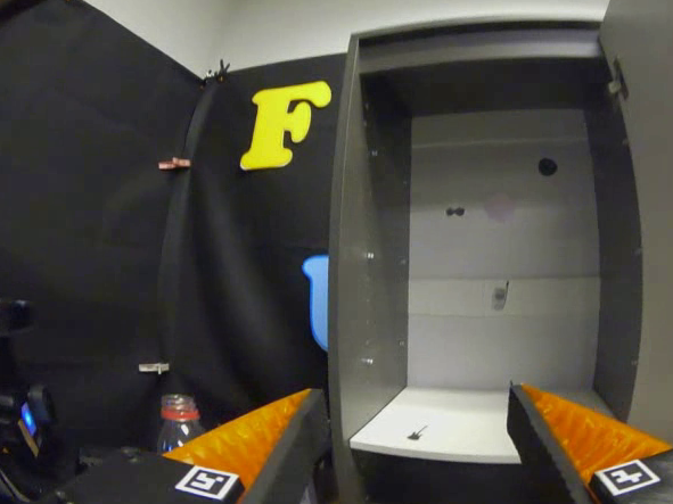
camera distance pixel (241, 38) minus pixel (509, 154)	75.0 cm.
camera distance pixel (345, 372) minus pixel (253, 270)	-55.8 cm.
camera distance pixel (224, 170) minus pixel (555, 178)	48.6 cm.
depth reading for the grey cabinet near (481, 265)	60.7 cm.
